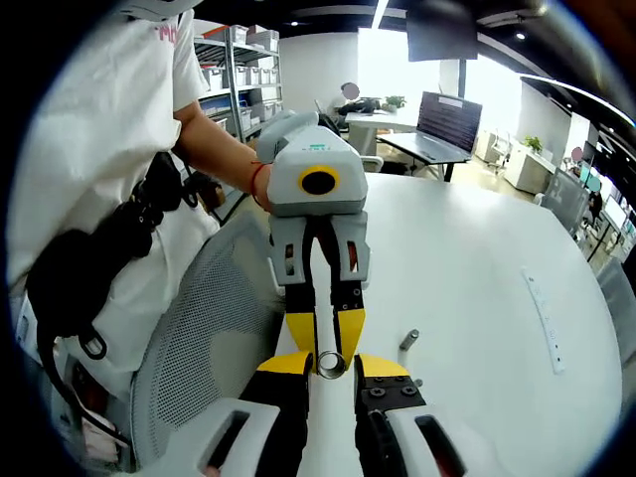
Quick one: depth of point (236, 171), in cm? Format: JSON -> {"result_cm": 23.9}
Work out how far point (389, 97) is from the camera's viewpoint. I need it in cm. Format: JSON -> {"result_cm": 233.8}
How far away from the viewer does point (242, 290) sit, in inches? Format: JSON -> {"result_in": 12.7}
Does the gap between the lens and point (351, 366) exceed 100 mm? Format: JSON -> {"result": true}
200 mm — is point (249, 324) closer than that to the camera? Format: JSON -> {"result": false}
